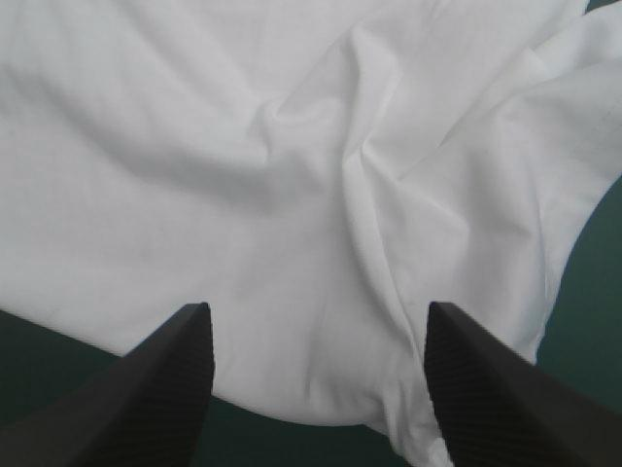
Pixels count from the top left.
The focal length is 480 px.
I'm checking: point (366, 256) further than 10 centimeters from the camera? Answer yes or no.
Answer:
Yes
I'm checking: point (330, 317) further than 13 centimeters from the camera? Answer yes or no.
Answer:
Yes
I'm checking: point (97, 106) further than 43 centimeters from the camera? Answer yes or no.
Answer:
No
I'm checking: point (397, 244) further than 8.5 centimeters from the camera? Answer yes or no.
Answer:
Yes
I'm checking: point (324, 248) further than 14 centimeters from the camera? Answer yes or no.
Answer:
Yes
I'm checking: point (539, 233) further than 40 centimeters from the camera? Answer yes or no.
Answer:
No
